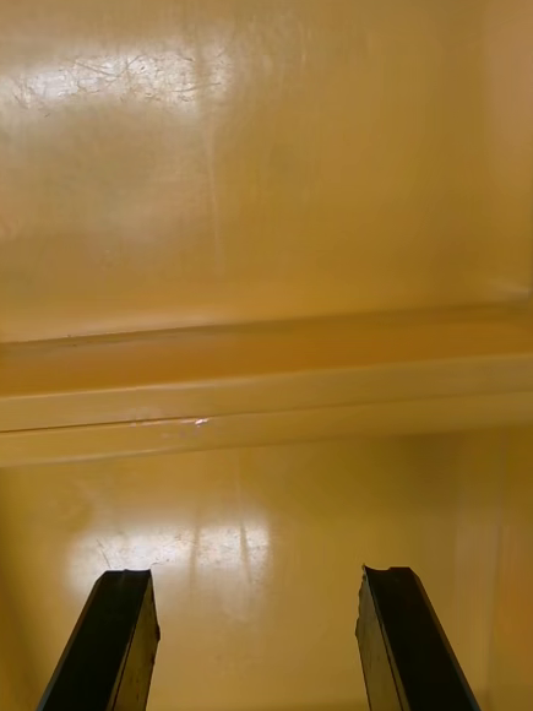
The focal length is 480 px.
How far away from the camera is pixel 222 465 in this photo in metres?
0.26

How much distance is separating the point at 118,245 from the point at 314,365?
0.12 m

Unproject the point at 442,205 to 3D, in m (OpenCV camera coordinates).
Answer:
(0.082, -0.070, 0.225)

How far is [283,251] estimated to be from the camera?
23.1 centimetres

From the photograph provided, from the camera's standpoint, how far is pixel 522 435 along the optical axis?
248 mm

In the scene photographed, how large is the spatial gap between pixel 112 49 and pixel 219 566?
0.891 ft

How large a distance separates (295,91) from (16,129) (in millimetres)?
126

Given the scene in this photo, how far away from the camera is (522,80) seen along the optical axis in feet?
0.69

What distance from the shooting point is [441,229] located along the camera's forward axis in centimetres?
22.8

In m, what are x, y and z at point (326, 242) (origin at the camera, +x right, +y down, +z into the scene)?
(0.028, -0.054, 0.230)

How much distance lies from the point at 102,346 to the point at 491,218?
0.20 m

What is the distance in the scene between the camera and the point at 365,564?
283mm

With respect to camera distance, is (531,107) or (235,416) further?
(531,107)

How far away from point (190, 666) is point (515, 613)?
0.661ft

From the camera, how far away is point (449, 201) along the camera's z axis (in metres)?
0.22

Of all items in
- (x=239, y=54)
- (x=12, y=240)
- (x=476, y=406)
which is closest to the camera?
(x=476, y=406)

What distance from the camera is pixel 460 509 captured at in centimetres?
27.2

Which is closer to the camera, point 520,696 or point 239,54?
point 239,54

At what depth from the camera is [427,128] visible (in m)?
0.21

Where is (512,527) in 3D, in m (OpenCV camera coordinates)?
(0.137, 0.096, 0.267)

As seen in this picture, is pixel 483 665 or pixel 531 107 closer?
pixel 531 107

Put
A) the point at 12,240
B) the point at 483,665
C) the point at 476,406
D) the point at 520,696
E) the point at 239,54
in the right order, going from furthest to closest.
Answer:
the point at 483,665, the point at 520,696, the point at 12,240, the point at 239,54, the point at 476,406

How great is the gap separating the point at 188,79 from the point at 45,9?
6.4 centimetres
